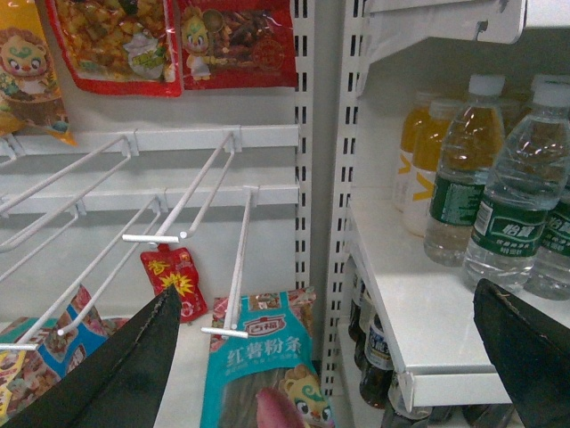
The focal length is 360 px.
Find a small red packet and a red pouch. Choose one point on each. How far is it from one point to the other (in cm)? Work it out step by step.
Small red packet: pixel (169, 267), depth ≈ 64.0 cm
Red pouch: pixel (238, 45), depth ≈ 43.0 cm
Offset across the image ≈ 33.1 cm
Depth offset = 64.0 - 43.0 = 21.0 cm
Straight-line distance = √(offset across the image² + depth offset²) = √(33.1² + 21.0²) = 39.2 cm
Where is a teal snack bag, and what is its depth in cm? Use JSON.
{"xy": [272, 358], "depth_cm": 55.7}
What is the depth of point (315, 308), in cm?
75.5
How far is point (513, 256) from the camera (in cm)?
35.7
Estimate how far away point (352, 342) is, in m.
0.709
